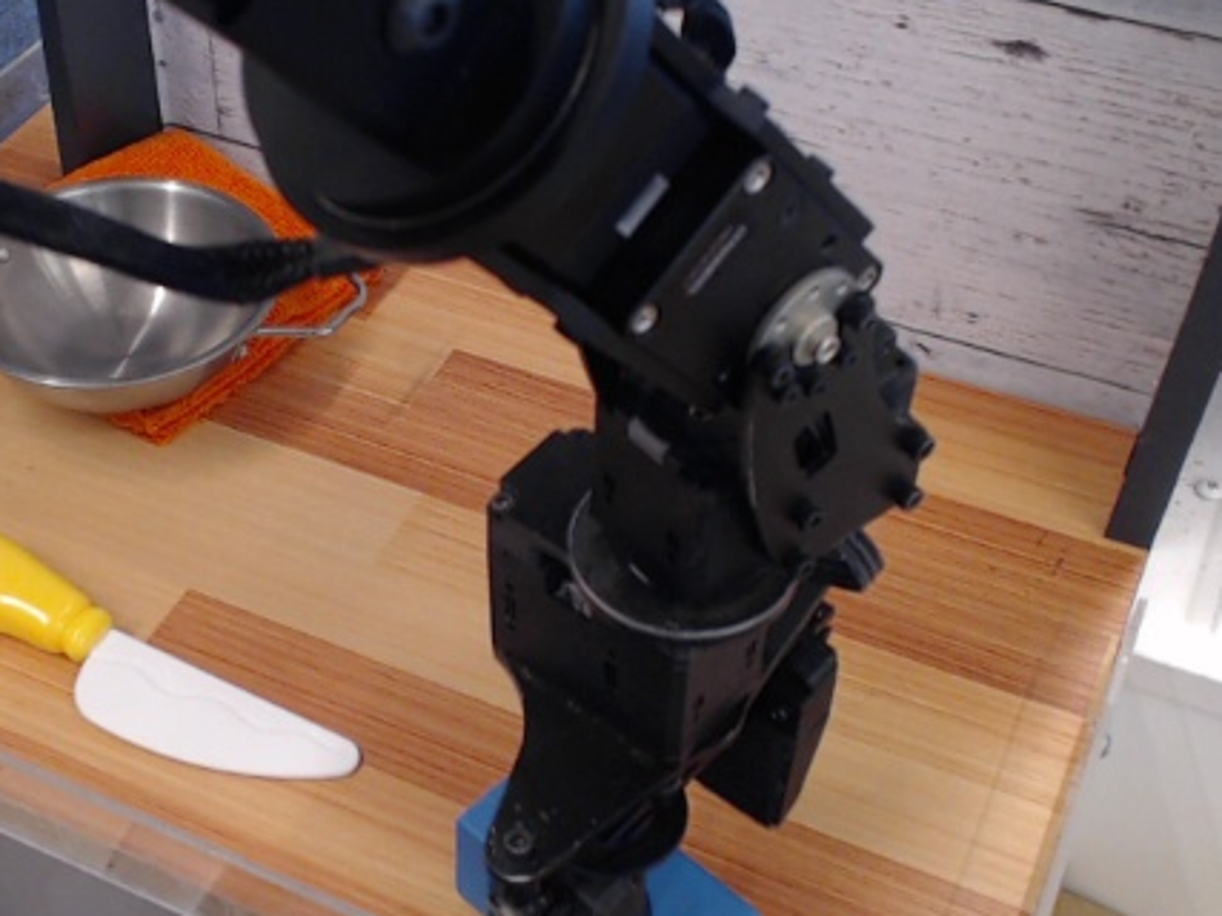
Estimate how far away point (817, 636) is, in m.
0.357
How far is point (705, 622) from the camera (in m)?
0.287
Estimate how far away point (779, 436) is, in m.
0.250
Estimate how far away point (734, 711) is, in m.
0.329
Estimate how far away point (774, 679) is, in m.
0.356
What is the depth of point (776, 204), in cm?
22.1
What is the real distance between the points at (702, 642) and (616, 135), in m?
0.110
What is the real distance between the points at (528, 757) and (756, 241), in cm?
13.2
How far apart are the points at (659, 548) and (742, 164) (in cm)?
8.6
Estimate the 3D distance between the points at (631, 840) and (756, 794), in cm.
5.6
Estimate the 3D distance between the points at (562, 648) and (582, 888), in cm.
4.5
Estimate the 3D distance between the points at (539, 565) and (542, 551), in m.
0.005
